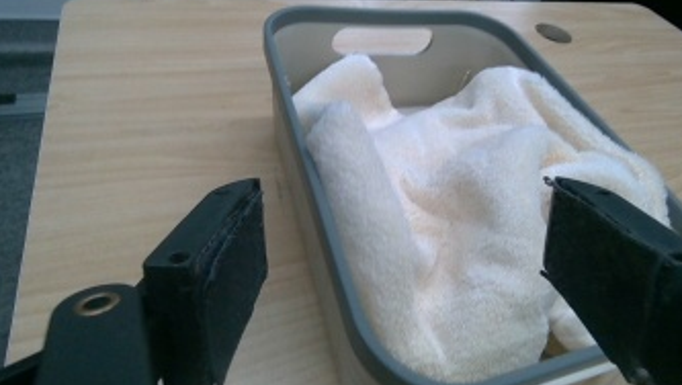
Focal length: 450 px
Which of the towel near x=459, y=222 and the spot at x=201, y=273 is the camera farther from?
Of the towel near x=459, y=222 and the spot at x=201, y=273, the one sitting further away is the towel near x=459, y=222.
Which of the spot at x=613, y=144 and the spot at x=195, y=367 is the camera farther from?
Of the spot at x=613, y=144 and the spot at x=195, y=367, the one sitting further away is the spot at x=613, y=144.
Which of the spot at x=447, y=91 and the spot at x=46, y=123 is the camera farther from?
Of the spot at x=447, y=91 and the spot at x=46, y=123, the one sitting further away is the spot at x=447, y=91.
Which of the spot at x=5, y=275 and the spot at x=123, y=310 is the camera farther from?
Of the spot at x=5, y=275 and the spot at x=123, y=310, the one sitting further away is the spot at x=5, y=275.
